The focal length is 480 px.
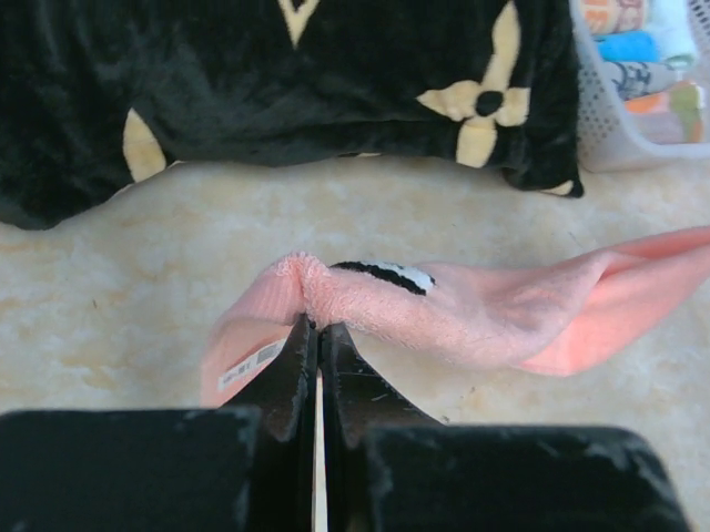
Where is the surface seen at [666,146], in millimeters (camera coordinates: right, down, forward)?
(320, -123, 513)

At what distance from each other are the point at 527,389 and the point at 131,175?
1.407 feet

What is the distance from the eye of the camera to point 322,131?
1.390 ft

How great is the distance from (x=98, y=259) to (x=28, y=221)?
67mm

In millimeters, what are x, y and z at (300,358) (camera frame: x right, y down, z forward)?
(-12, 21, 106)

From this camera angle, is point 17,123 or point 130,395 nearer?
point 17,123

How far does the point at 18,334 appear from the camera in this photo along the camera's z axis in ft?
1.244

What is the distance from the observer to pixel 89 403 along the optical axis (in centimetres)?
37.7

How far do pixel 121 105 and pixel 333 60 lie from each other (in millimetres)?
171

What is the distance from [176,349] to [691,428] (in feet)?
1.762

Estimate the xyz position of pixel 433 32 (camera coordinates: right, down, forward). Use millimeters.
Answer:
(63, -189, 392)

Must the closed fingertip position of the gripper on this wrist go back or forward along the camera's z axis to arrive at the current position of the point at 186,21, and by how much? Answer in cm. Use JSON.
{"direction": "forward", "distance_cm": 18.0}

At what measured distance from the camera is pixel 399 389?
1.492 ft

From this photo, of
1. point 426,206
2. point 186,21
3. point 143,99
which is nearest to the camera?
point 186,21

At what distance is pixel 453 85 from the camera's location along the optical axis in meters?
0.427

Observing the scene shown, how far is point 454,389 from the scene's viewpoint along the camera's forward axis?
0.470 m

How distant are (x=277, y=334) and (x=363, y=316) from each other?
0.099 feet

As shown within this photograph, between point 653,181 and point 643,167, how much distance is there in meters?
0.029

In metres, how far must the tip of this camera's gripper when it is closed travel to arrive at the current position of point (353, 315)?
0.011

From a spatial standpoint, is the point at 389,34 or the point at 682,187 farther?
the point at 682,187

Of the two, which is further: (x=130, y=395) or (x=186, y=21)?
(x=130, y=395)

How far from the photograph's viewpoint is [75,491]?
0.029m

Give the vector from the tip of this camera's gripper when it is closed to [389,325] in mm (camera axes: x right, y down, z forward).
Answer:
(22, 1, 14)

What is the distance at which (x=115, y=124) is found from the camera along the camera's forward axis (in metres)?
0.371

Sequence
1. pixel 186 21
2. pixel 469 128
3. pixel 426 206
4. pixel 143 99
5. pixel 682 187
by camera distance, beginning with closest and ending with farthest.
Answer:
pixel 186 21 < pixel 143 99 < pixel 469 128 < pixel 426 206 < pixel 682 187

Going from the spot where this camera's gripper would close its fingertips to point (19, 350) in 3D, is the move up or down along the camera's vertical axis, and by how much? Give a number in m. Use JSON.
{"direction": "down", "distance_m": 0.051}

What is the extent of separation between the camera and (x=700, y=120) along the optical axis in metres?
0.592
